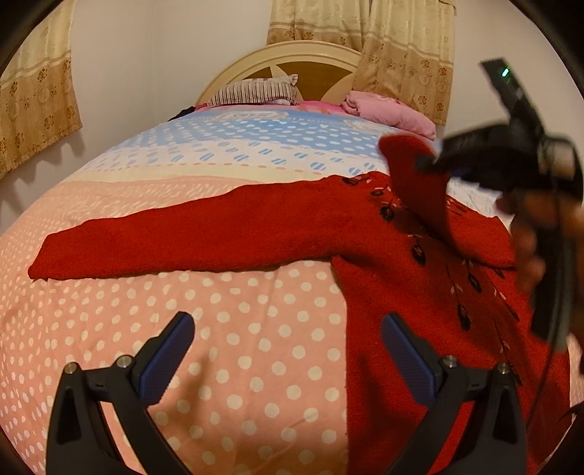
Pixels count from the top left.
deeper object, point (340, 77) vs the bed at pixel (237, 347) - point (340, 77)
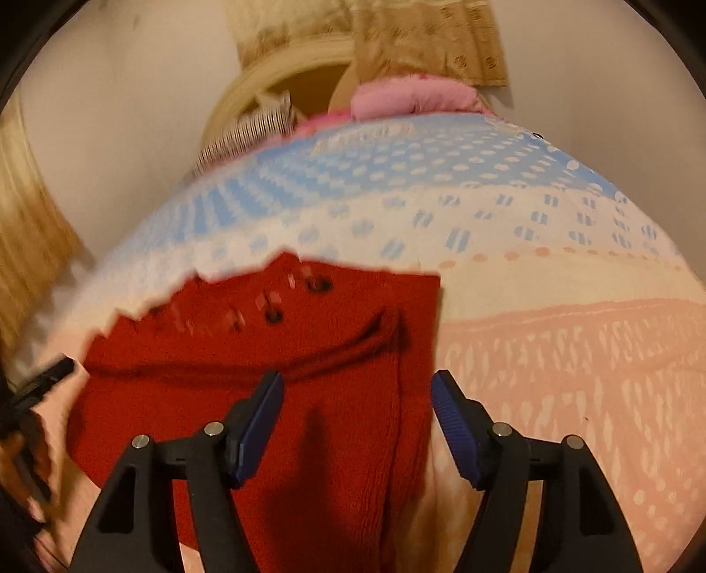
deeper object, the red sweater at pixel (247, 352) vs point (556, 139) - point (556, 139)
